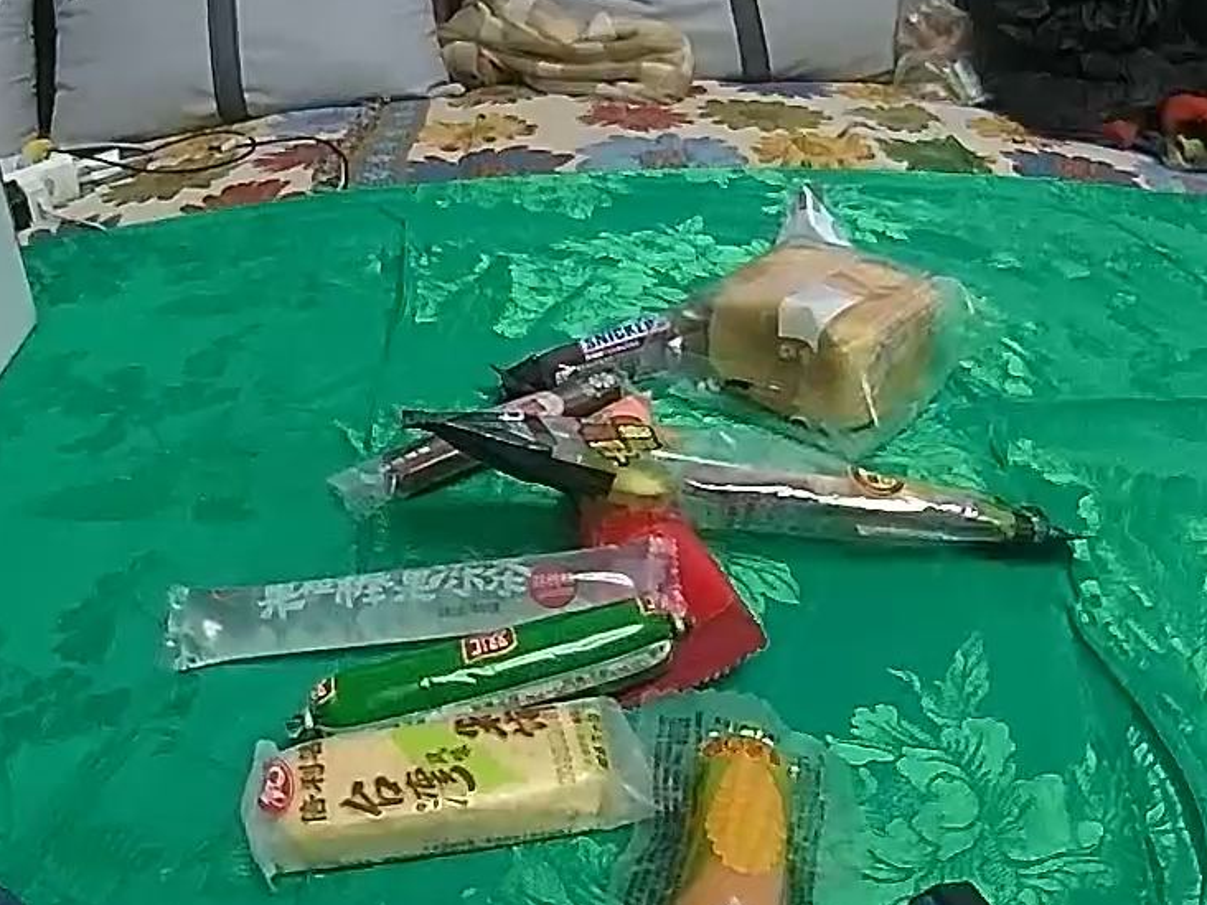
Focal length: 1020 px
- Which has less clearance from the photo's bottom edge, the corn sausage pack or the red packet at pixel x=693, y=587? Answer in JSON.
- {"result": "the corn sausage pack"}
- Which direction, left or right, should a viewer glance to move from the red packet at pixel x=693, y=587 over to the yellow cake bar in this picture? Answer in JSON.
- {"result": "left"}
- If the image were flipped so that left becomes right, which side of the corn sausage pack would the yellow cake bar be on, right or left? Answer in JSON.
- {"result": "right"}
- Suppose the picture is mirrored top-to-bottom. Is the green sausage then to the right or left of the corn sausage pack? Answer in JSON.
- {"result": "left"}
